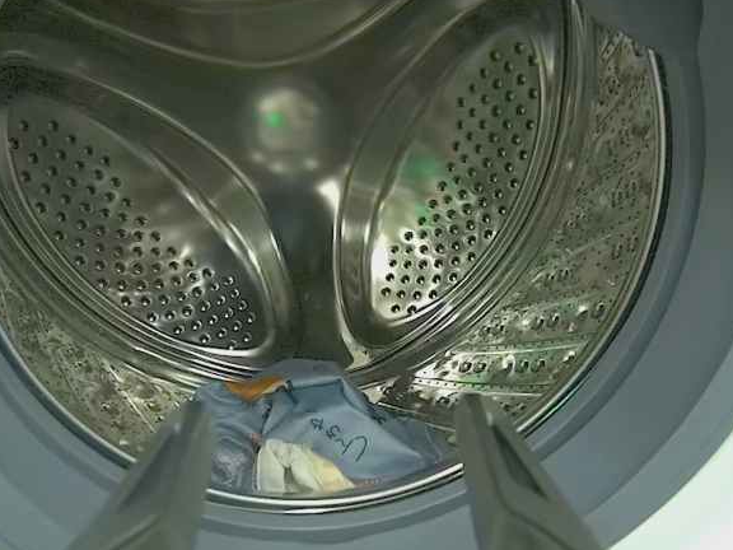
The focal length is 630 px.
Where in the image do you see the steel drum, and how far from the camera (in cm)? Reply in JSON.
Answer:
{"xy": [302, 117], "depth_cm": 45.7}

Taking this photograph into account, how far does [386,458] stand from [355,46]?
280mm

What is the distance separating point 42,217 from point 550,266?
0.40 meters

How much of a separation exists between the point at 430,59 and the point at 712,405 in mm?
317

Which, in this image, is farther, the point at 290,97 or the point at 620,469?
the point at 290,97

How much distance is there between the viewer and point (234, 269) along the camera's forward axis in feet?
1.64

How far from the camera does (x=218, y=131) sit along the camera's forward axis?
0.45 metres

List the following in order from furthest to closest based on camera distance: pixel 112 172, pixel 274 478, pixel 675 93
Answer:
pixel 112 172 > pixel 274 478 > pixel 675 93

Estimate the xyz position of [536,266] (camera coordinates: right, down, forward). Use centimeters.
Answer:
(14.3, -0.7, 53.4)

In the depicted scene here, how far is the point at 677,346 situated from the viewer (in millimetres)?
250

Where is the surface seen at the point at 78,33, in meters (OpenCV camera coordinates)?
(-0.190, -0.159, 0.407)

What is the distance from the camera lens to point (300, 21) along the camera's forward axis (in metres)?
0.42

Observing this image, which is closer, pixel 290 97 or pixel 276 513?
pixel 276 513

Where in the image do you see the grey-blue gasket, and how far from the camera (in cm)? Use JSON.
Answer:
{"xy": [722, 308], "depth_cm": 23.3}

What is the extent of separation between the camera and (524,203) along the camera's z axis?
1.778ft

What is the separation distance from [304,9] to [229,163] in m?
0.12

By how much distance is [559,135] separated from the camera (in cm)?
52.0

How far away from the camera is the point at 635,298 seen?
0.28 meters

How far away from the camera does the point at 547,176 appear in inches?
20.96
